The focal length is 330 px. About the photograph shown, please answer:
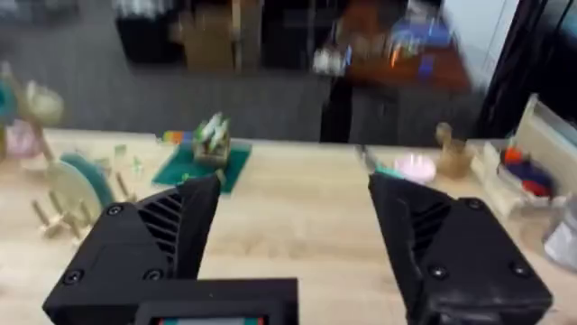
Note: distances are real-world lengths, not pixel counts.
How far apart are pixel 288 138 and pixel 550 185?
6.180 feet

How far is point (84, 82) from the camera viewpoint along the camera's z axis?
3.114 m

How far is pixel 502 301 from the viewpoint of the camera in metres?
0.097

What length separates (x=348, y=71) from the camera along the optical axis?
137.8cm

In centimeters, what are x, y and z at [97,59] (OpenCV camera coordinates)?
(-211.5, -107.0, 357.7)

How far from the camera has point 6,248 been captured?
20.26 inches

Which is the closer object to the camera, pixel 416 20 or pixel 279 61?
pixel 416 20

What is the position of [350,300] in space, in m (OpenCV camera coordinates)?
(0.080, 0.198, 0.459)

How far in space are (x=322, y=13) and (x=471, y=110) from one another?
5.079ft

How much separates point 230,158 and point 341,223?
28.0cm

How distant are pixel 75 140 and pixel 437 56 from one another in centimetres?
144.5

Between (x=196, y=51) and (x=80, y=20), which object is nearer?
(x=196, y=51)

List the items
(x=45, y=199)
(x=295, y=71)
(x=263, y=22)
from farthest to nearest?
(x=295, y=71), (x=263, y=22), (x=45, y=199)

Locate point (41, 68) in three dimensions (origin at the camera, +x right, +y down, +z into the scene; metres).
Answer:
(-2.560, -0.914, 3.363)

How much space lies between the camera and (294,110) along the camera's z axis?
8.960ft

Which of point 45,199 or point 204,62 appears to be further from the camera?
point 204,62

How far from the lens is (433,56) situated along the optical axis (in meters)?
1.490

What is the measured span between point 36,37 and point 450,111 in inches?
190.81

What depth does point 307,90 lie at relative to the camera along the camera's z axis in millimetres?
3036

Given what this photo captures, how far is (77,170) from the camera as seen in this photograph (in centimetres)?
49.0

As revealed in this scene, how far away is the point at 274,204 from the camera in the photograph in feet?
1.977

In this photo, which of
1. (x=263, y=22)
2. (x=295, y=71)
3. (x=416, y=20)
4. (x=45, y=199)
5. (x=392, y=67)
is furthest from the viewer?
(x=295, y=71)

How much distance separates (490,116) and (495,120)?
0.179 feet
